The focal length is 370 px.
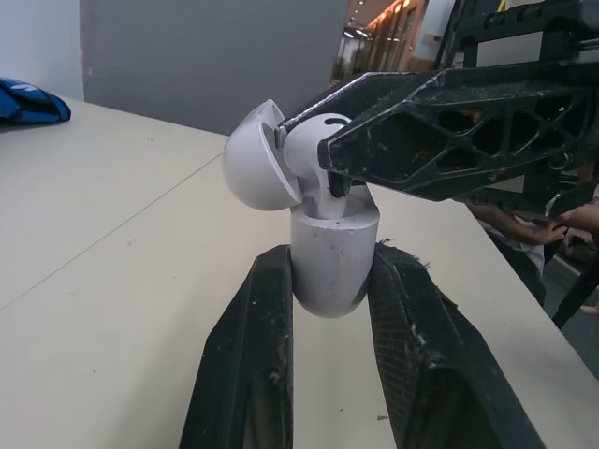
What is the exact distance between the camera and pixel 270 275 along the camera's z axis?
0.076m

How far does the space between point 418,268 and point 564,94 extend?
0.053m

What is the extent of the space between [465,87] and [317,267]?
0.050 metres

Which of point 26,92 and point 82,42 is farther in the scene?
point 82,42

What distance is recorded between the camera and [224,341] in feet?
0.210

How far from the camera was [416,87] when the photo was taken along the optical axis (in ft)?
0.240

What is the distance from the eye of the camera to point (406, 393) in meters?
0.065

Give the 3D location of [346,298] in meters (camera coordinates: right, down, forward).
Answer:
(0.011, 0.017, 0.084)

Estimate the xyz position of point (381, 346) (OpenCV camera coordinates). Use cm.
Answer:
(1.7, 2.5, 7.6)

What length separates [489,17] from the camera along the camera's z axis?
0.108 meters

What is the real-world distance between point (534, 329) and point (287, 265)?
313 mm

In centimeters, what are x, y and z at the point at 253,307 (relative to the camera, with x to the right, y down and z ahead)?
(-0.8, 1.5, 6.8)

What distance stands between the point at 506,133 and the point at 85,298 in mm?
251

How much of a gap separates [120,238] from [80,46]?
65.9 centimetres

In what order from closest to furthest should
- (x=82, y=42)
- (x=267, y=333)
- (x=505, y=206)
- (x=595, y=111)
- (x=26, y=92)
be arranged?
1. (x=267, y=333)
2. (x=595, y=111)
3. (x=505, y=206)
4. (x=26, y=92)
5. (x=82, y=42)

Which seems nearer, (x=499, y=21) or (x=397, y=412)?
(x=397, y=412)

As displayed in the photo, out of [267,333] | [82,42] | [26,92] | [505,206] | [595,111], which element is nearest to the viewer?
[267,333]

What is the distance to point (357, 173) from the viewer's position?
0.234ft

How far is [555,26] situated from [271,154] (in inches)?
3.37

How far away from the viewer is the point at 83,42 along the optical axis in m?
0.751

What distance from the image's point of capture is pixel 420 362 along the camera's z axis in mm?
60

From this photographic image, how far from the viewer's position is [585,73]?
84mm

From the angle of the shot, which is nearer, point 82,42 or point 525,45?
point 525,45
